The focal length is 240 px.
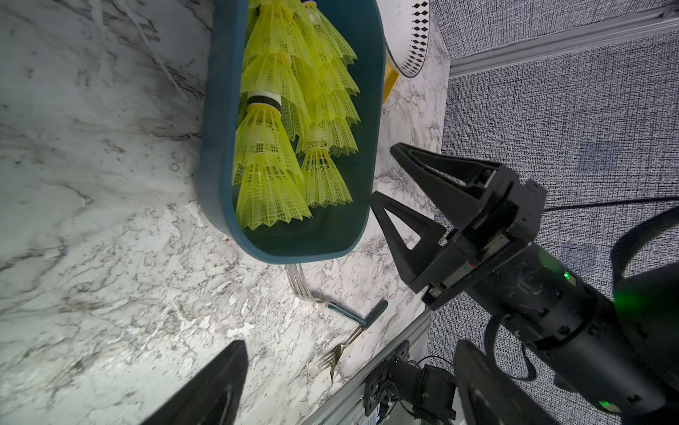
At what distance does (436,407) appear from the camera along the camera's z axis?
414 millimetres

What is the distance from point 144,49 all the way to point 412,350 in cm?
72.0

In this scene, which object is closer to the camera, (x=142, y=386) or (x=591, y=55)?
(x=142, y=386)

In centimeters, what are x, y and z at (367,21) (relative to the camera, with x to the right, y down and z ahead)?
(2.2, -18.3, 23.7)

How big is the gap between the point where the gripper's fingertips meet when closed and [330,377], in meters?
0.30

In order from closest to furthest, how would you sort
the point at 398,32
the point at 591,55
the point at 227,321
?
the point at 227,321 < the point at 398,32 < the point at 591,55

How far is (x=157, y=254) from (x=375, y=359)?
433 mm

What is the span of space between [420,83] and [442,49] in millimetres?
183

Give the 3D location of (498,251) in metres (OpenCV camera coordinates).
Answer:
(0.092, 0.019, 0.143)

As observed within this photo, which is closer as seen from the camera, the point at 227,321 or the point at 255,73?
the point at 255,73

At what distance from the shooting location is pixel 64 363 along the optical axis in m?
0.13

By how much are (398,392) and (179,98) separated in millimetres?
553

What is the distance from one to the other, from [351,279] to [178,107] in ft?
0.95

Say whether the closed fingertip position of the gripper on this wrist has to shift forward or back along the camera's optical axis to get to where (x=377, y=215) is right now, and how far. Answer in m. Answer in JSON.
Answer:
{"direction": "forward", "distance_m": 0.099}

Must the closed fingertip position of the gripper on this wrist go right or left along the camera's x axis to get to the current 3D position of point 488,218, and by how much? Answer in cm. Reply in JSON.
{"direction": "right", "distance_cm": 9.2}

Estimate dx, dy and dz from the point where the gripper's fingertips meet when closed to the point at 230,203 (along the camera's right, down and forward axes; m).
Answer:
(-0.066, -0.057, 0.040)

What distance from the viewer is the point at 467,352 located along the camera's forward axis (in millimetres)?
85

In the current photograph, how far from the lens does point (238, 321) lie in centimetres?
21.9

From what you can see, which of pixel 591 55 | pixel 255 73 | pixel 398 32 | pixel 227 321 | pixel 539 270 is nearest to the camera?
pixel 539 270

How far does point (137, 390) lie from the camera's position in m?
0.16

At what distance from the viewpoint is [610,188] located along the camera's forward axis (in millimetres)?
561

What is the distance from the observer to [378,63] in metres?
0.24

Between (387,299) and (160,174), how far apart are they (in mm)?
432

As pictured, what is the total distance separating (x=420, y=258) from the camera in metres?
0.18

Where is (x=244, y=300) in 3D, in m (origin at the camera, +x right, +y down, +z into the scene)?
(-0.095, 0.074, 0.222)

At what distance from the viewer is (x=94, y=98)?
0.13 meters
